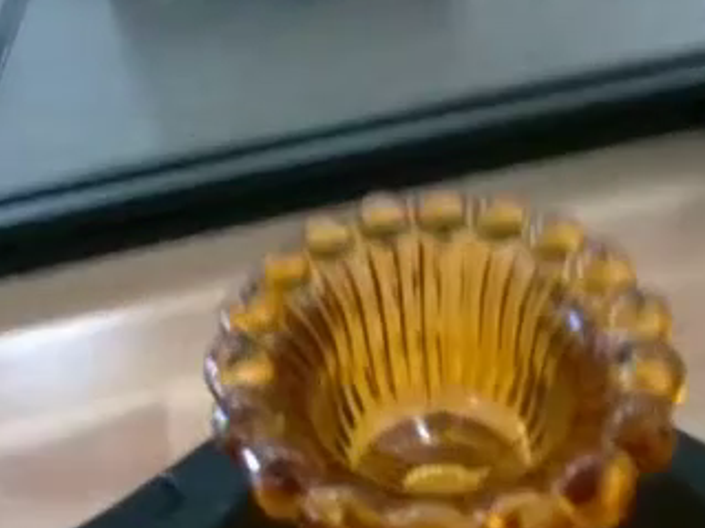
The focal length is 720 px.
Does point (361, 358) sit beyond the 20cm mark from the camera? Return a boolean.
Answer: False
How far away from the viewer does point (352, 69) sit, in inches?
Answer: 81in
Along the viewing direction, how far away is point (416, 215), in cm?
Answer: 9cm
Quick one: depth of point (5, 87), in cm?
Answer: 211cm
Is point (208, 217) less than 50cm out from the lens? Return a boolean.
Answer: True
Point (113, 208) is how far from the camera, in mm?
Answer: 208mm
